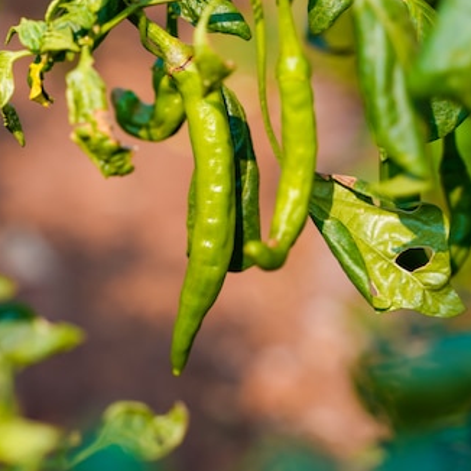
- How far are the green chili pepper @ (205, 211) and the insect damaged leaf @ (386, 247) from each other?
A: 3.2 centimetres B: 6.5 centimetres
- B: 6.5 centimetres
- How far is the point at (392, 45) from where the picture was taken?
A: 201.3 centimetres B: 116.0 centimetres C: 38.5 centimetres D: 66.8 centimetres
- C: 38.5 centimetres
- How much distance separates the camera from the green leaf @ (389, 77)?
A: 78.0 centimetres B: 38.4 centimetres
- B: 38.4 centimetres
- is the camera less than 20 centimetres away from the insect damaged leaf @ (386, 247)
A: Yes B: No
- B: No
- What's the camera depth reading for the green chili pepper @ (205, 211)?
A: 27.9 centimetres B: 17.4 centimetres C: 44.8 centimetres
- C: 44.8 centimetres
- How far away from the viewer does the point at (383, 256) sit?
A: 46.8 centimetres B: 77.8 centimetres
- A: 46.8 centimetres
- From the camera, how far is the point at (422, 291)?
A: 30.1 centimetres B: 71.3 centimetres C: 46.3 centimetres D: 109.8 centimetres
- C: 46.3 centimetres
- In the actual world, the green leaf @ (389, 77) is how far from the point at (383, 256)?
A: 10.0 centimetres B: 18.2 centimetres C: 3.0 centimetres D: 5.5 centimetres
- A: 10.0 centimetres
